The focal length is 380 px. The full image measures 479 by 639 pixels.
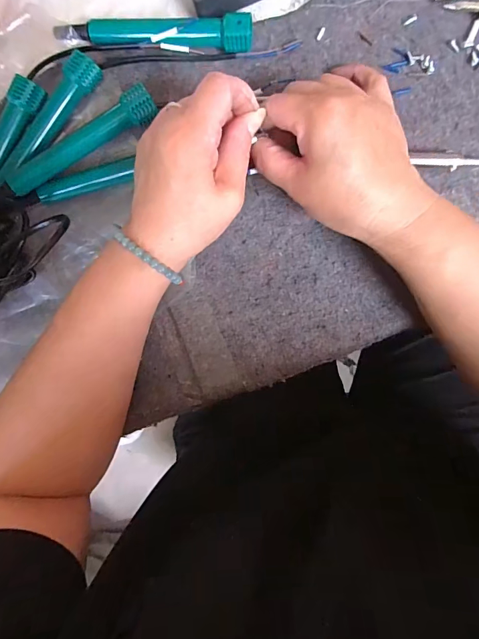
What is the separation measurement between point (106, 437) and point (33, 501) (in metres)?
0.05

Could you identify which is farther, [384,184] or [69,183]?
[69,183]

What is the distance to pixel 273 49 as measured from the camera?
26.3 centimetres

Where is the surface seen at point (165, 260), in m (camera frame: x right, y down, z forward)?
(-0.046, -0.037, 0.230)

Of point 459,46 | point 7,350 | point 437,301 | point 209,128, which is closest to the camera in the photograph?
point 209,128

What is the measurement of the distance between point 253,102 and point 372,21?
0.12 m

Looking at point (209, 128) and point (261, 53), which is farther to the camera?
point (261, 53)

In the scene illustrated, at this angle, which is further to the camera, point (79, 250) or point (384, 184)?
point (79, 250)

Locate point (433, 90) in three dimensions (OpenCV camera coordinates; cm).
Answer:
(13.3, -15.7, 25.6)

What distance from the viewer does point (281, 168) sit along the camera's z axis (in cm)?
23.1

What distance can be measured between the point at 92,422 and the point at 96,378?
0.099 feet

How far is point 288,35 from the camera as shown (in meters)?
0.26

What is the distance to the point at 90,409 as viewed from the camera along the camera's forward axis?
0.24 meters

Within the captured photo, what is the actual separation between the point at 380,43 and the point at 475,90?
0.07m

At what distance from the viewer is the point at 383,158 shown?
0.680 feet

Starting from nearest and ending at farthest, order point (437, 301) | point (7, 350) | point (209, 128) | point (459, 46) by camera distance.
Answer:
1. point (209, 128)
2. point (437, 301)
3. point (459, 46)
4. point (7, 350)

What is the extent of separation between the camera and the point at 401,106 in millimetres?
259

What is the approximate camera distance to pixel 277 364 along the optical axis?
277 millimetres

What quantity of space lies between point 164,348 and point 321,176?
163mm

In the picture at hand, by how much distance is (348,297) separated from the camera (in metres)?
0.27

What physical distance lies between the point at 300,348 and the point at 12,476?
19.7 cm

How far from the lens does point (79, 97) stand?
0.883ft

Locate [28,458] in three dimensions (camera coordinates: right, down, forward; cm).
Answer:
(-12.8, 8.3, 23.2)
